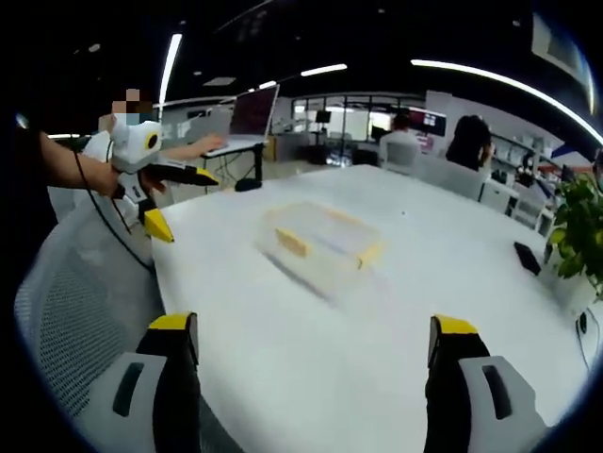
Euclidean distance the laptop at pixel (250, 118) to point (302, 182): 38.8 centimeters
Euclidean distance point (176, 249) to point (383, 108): 594.3 centimeters
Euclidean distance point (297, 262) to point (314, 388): 18.1 centimeters
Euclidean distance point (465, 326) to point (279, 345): 18.4 centimeters
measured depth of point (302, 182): 73.7 centimeters
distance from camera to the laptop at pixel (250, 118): 74.9 centimeters
